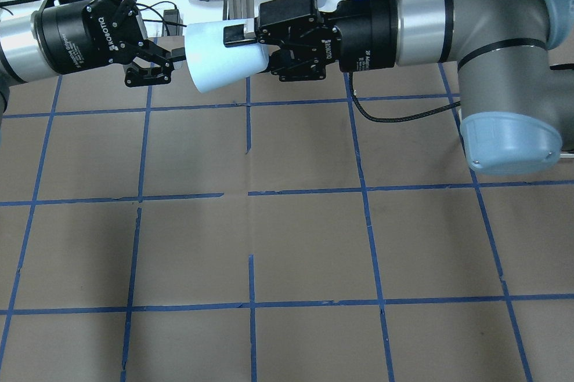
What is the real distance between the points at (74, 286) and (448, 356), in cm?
72.8
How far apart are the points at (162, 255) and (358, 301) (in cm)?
40.2
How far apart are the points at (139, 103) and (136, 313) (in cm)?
50.9
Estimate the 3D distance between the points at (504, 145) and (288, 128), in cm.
61.9
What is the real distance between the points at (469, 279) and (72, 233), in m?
0.81
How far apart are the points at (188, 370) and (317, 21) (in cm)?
62.1
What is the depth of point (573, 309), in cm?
75.4
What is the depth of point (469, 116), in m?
0.38
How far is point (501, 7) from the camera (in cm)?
37.0
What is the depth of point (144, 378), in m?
0.74
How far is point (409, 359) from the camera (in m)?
0.73
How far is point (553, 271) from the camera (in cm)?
78.5
